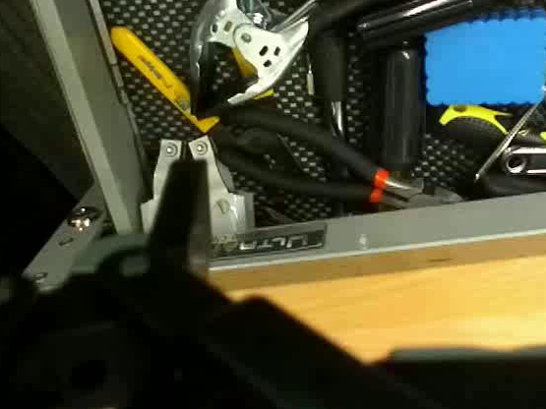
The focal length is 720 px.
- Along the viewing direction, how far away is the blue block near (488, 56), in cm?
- 37.1 cm.
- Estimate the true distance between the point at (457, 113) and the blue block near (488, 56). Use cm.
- 4.3 cm.
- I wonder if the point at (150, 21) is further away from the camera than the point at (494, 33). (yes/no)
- Yes.
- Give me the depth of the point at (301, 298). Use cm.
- 40.1 cm.
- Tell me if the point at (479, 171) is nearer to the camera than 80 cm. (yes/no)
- Yes.
